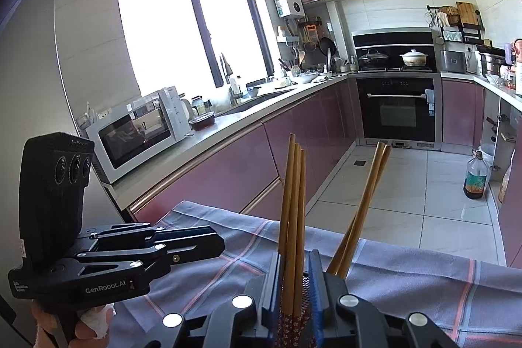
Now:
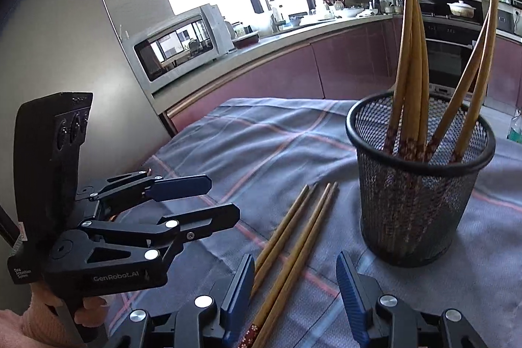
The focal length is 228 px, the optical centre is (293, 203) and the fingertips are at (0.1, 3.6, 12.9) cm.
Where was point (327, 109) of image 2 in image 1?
[257, 233]
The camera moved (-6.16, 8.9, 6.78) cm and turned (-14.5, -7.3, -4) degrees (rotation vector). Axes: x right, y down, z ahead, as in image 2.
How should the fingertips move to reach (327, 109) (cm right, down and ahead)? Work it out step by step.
Same point in image 1: (257, 233)
Lens distortion: too large to triangulate
Estimated depth ≈ 31.6 cm
Right of the camera ≈ 5.1 cm
Down from the camera ≈ -14.1 cm
Offset = (right, down, depth) − fingertips = (5.1, -14.1, 31.6) − (0.1, 3.6, 12.9) = (5.0, -17.7, 18.7) cm
Between the fingers? no
